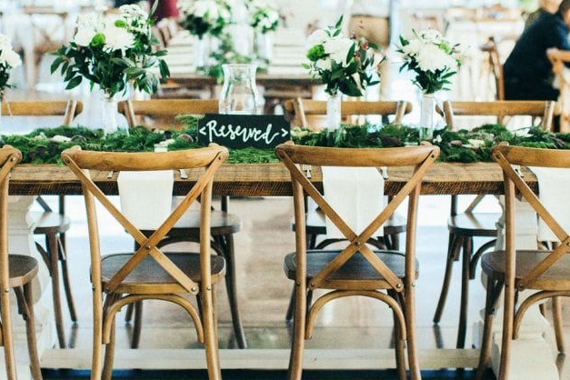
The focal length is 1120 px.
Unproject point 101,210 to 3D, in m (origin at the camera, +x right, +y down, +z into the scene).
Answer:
(-1.05, 0.12, 6.36)

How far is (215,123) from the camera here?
3.63m

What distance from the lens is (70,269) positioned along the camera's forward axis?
16.6ft

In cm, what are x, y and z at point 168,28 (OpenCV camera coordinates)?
(-91, -127, 871)

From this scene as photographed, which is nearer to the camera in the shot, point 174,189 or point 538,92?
point 174,189

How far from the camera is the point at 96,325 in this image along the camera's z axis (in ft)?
10.7

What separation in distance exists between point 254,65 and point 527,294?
1257 millimetres

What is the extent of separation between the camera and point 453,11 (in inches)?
533

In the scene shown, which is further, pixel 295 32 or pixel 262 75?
pixel 295 32

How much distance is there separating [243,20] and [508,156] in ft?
12.1

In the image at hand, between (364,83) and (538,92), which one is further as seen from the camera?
(538,92)

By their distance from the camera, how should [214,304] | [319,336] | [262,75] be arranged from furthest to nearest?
[262,75]
[319,336]
[214,304]

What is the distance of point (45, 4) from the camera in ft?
47.9

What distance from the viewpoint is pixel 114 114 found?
3956 millimetres

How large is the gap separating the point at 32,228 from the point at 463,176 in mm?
1431

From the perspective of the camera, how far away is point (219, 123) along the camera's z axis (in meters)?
3.63

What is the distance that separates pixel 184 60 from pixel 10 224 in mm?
3397

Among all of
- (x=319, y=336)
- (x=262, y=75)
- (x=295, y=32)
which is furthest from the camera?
(x=295, y=32)

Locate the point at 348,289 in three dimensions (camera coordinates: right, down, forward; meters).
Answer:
(0.19, 0.29, 3.29)

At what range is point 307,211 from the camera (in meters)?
4.48

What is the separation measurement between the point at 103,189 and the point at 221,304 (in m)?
1.40

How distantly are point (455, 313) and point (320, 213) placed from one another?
29.5 inches

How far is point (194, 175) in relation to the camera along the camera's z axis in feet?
11.0
